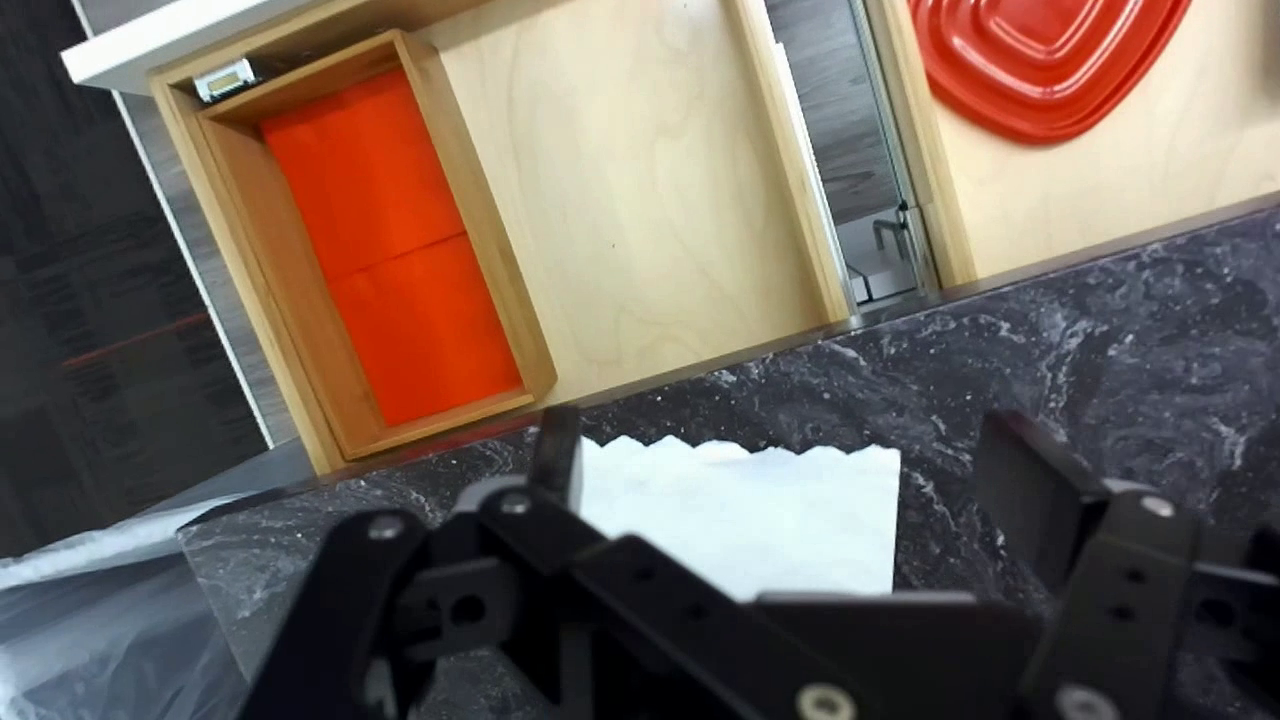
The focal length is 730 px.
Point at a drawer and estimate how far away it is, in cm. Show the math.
Position in the image: (615, 126)
Endpoints: (227, 263), (796, 105)
Size in pixels = √((796 − 227)² + (263 − 105)²) = 591 px
Real size ≈ 38.7 cm
Distance = focal length × real size ÷ size in pixels = 730 × 38.7 ÷ 591 = 47.8 cm
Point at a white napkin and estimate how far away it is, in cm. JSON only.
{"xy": [775, 518], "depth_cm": 40.4}
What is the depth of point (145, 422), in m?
1.488
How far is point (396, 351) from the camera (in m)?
0.565
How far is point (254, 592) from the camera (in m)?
0.460
